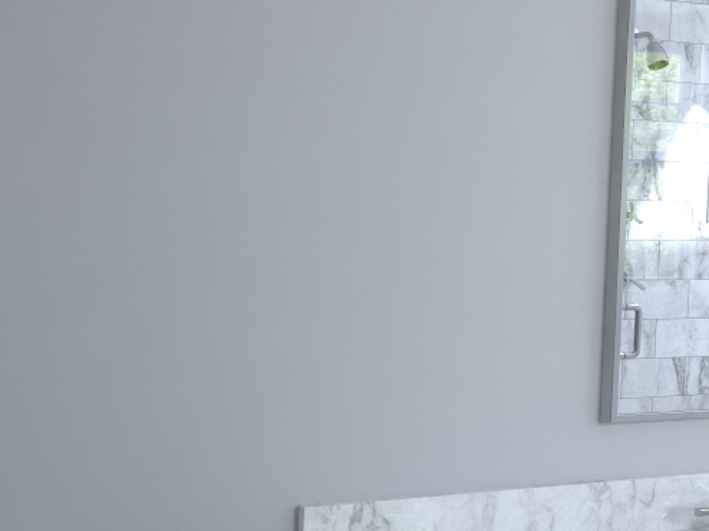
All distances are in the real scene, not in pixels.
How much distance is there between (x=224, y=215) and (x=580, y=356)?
75 centimetres

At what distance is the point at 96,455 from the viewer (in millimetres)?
2003

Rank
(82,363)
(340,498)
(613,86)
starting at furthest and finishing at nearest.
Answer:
(613,86) → (340,498) → (82,363)

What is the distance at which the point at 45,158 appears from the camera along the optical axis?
1.94m

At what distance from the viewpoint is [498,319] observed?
7.56ft

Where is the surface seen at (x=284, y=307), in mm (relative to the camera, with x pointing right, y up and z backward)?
(-116, -71, -2123)

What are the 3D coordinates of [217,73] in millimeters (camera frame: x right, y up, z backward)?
(-221, 308, -2043)

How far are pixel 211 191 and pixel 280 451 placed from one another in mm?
453

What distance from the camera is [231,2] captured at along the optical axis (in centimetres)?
205

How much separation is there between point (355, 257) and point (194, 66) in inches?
16.7

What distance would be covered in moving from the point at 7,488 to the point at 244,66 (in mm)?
764

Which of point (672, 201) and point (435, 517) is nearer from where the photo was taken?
point (435, 517)

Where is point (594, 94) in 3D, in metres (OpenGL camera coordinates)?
(0.44, 0.32, -2.36)

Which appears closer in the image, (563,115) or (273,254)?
(273,254)

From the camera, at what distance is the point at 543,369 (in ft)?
7.72

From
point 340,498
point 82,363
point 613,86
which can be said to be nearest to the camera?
point 82,363

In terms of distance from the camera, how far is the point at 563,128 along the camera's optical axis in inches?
91.9

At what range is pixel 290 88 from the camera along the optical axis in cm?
210

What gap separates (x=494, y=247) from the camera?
2289 mm

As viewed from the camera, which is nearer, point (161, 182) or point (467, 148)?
point (161, 182)

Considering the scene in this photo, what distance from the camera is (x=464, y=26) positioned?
2.23m

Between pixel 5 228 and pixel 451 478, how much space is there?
2.97ft

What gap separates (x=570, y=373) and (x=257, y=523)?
66 centimetres
